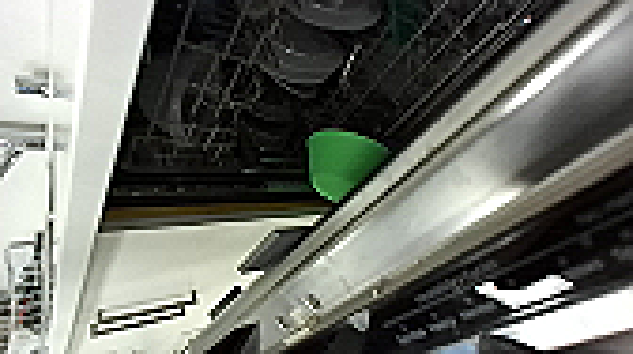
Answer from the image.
Which is farther from the spot the photo was taken from, the spot at pixel column 450, row 246 or the spot at pixel column 574, row 175? Tell me briefly.

Probably the spot at pixel column 450, row 246.

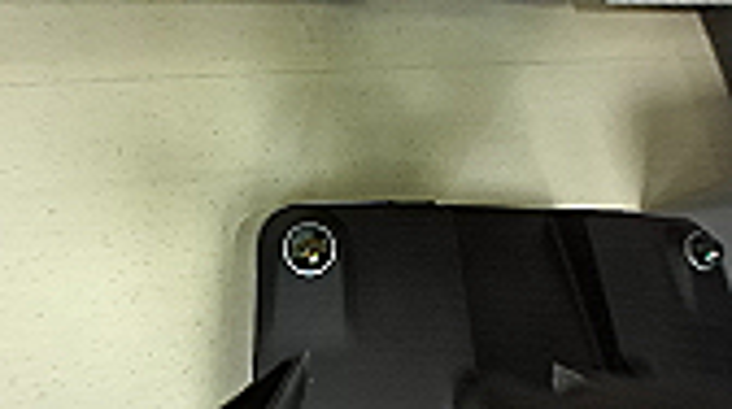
Which is farther from the spot the photo was taken from, the spot at pixel column 625, row 163 or the spot at pixel column 294, row 137? Tell me briefly.

Probably the spot at pixel column 625, row 163.

